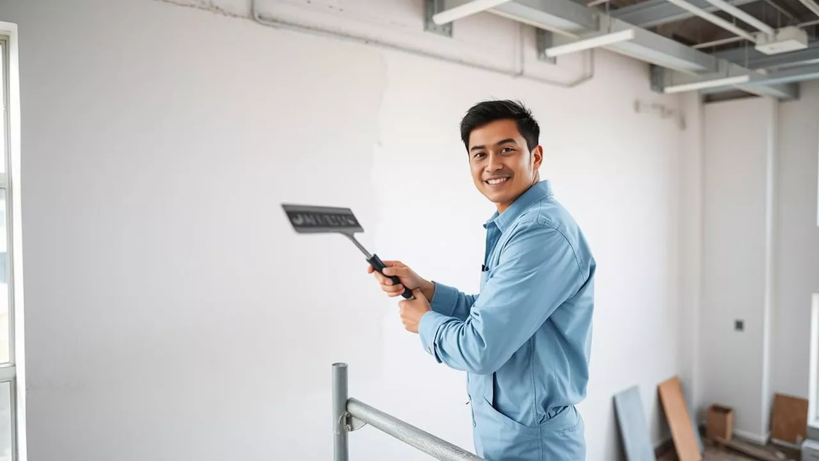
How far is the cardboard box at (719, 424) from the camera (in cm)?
454.7
